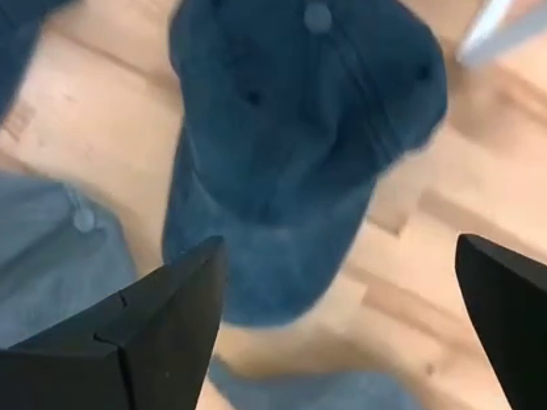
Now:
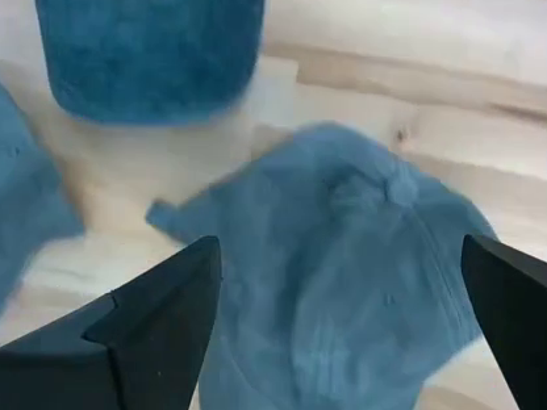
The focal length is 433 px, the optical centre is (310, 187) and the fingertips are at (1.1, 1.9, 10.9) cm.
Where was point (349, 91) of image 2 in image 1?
[400, 321]
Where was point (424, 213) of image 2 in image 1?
out of view
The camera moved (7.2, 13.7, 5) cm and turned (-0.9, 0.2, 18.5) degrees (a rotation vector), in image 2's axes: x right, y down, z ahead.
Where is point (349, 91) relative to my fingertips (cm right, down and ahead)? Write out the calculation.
Same point in image 1: (400, 321)
Lens distortion: small
Corrected for the turn = (400, 321) rotated by (0.9, -0.2, -18.5) degrees = (435, 279)
Shift in y = 279 − 91 = 188 px
Pixels from centre = 279 − 187 = 92 px
Depth = (focal length × move down − pixels from centre × move ahead) ÷ shift = (433 × 13.7 − 92 × 5) ÷ 188 = (5932.1 − 460) ÷ 188 = 5472.1 ÷ 188 = 29.1 cm
Right of the camera = (x − centre x) × depth ÷ focal length = (349 − 310) × 29.1 ÷ 433 = 2.6 cm
Down from the camera = (y − centre y) × depth ÷ focal length = (91 − 187) × 29.1 ÷ 433 = -6.5 cm
Offset = (right, down, depth) − fingertips = (2.6, -6.5, 29.1) − (1.1, 1.9, 10.9) = (1.5, -8.4, 18.2) cm
If I closed now, would that point be between the fingertips? no
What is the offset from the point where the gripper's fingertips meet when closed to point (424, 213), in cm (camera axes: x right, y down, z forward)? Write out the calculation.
Same point in image 1: out of view, so can't triangulate
Estimated depth ≈ 23.9 cm
Right of the camera = (x − centre x) × depth ÷ focal length = (424 − 310) × 23.9 ÷ 433 = 6.3 cm
Down from the camera = (y − centre y) × depth ÷ focal length = (213 − 187) × 23.9 ÷ 433 = 1.4 cm
Offset = (right, down, depth) − fingertips = (6.3, 1.4, 23.9) − (1.1, 1.9, 10.9) = (5.2, -0.5, 13.0) cm
If I closed now, would that point be between the fingertips? no
